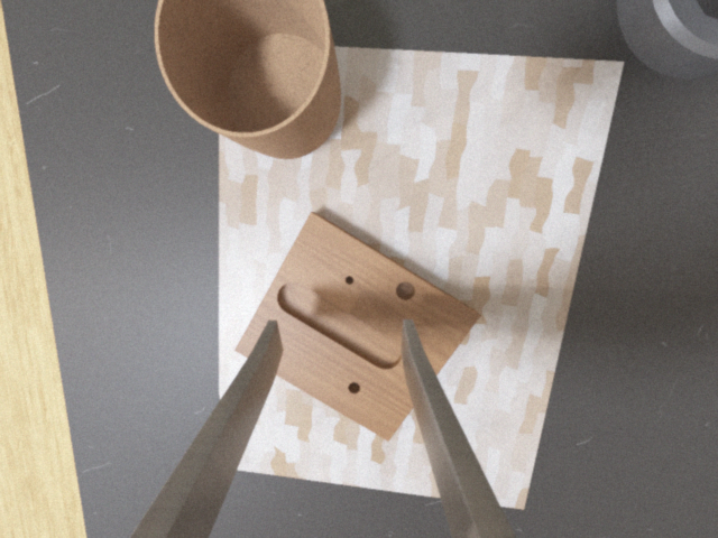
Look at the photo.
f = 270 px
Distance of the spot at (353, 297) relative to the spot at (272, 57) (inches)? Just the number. 6
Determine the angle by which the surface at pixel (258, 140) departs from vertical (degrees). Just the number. 1
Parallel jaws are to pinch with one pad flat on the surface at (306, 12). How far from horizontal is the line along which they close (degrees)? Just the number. 2
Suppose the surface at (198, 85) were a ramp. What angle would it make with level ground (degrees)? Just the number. 88
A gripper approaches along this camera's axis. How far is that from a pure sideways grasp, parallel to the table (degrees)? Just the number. 80
